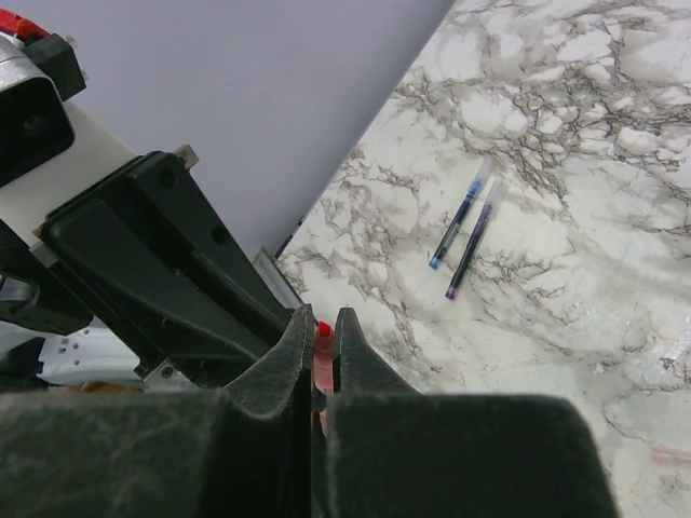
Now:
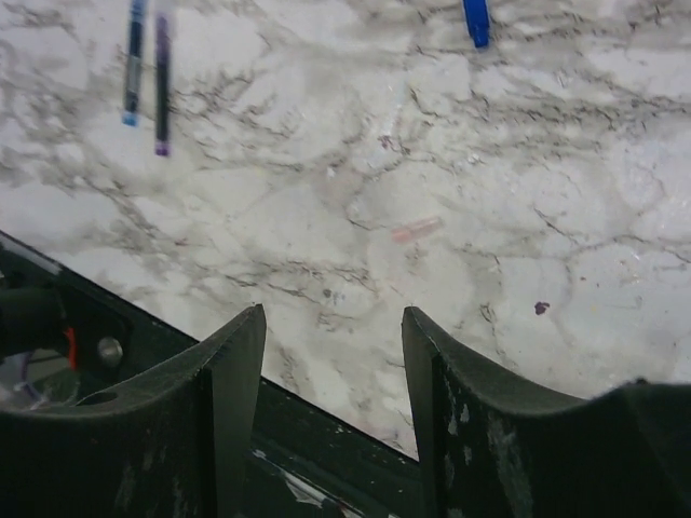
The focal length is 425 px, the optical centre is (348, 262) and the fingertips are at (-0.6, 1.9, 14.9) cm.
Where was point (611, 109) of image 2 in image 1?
out of view
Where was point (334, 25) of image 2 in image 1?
[642, 251]
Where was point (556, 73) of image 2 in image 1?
out of view
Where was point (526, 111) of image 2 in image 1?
out of view
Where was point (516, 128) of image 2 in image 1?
out of view
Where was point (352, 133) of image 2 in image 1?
[633, 344]
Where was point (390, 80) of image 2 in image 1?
[689, 313]
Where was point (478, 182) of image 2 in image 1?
out of view
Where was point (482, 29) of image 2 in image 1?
out of view
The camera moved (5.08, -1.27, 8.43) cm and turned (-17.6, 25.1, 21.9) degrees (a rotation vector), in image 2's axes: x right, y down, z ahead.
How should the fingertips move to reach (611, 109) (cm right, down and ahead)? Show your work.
In image 1: out of view, so can't triangulate
Depth ≈ 24.5 cm
Right of the camera ≈ 15.4 cm
Down from the camera ≈ -8.9 cm
From the fingertips = (right, down, depth) - fingertips = (15.4, -8.9, 24.5) - (-0.6, 1.9, 14.9) = (16.0, -10.8, 9.6) cm
Between the fingers? no
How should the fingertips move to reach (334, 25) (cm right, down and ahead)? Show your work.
In image 1: (642, 251)
Lens distortion: too large to triangulate
Depth ≈ 30.1 cm
Right of the camera ≈ -1.1 cm
Down from the camera ≈ -17.0 cm
From the fingertips = (right, down, depth) - fingertips = (-1.1, -17.0, 30.1) - (-0.6, 1.9, 14.9) = (-0.5, -18.9, 15.2) cm
Between the fingers? no
